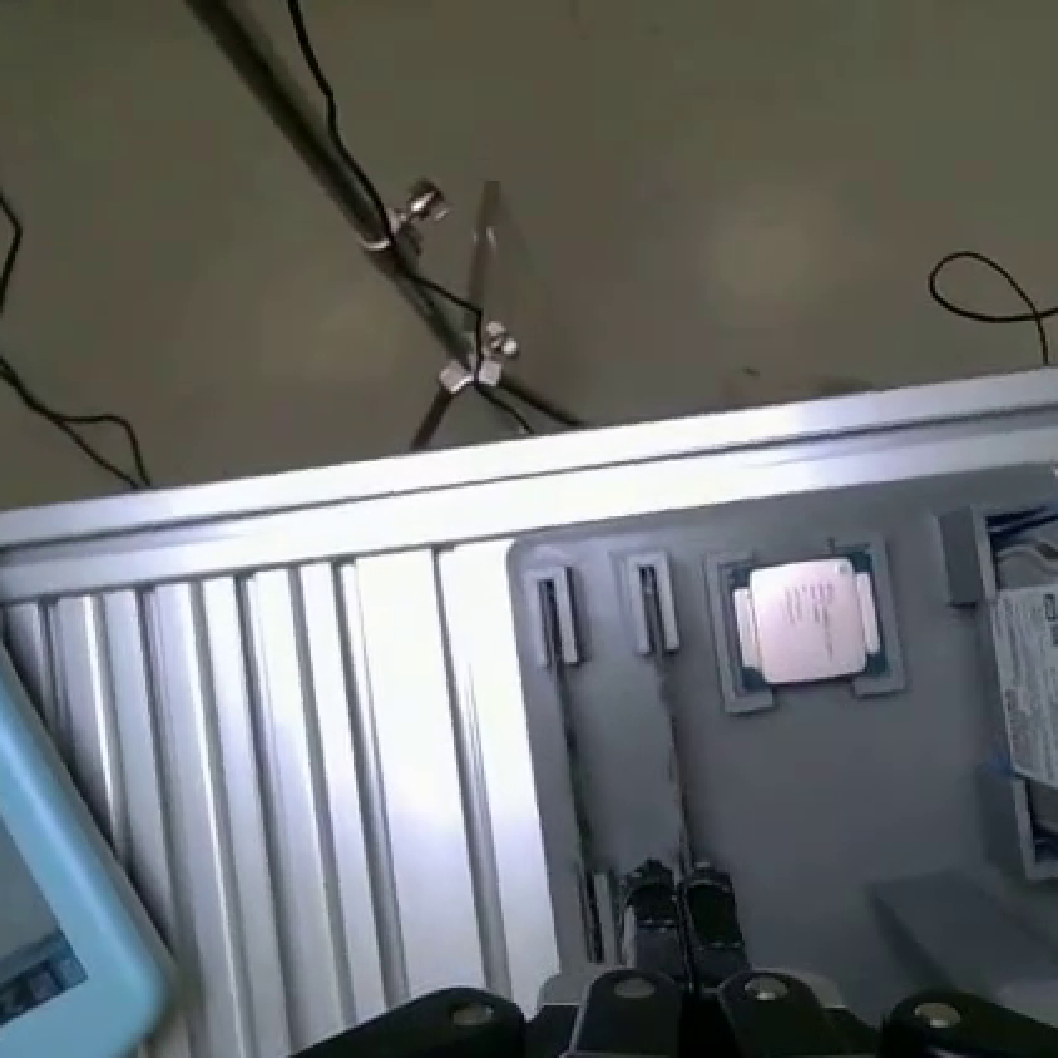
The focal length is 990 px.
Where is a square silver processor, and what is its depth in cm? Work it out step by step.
Location: (808, 612)
Endpoints: (739, 632), (875, 611)
Apparent size = √((875 − 739)² + (632 − 611)²) = 138 px
Actual size ≈ 4.9 cm
Depth = focal length × actual size ÷ apparent size = 990 × 4.9 ÷ 138 = 35.2 cm
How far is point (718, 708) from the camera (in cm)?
36.2
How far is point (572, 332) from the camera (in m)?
1.247
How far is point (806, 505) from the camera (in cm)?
36.5
